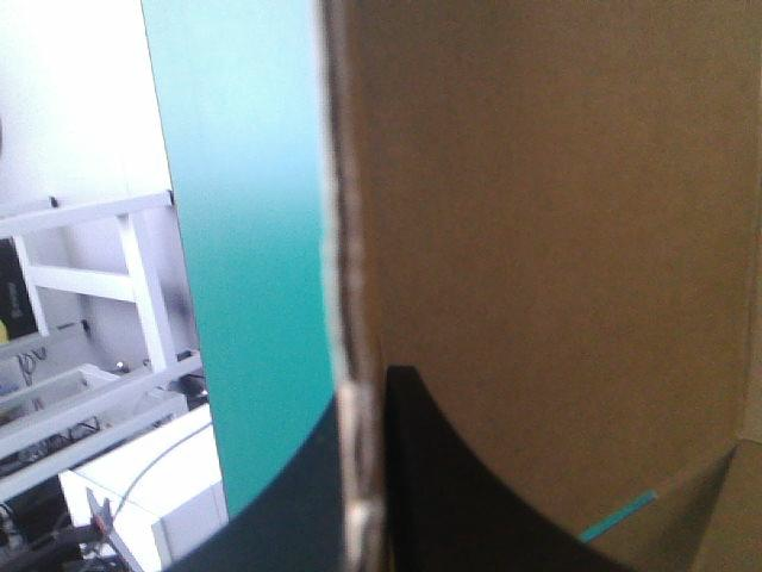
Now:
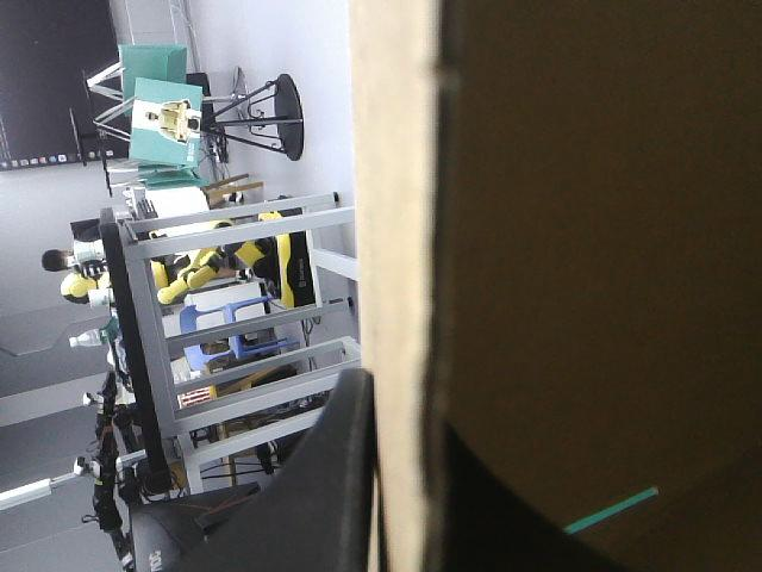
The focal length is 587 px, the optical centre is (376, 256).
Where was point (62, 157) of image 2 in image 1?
out of view
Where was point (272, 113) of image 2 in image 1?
out of view
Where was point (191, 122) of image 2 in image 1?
out of view
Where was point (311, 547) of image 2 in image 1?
on the gripper
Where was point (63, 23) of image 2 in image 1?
out of view
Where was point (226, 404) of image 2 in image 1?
out of view
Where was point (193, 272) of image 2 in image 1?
out of view
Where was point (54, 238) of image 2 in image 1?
out of view
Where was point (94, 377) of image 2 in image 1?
out of view
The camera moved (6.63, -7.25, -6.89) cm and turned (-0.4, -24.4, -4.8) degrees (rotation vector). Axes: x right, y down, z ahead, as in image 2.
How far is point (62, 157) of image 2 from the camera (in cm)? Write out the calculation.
In image 1: out of view, so can't triangulate
Estimated depth ≈ 426.3 cm
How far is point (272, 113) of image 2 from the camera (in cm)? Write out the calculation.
In image 1: out of view, so can't triangulate
Estimated depth ≈ 333.3 cm
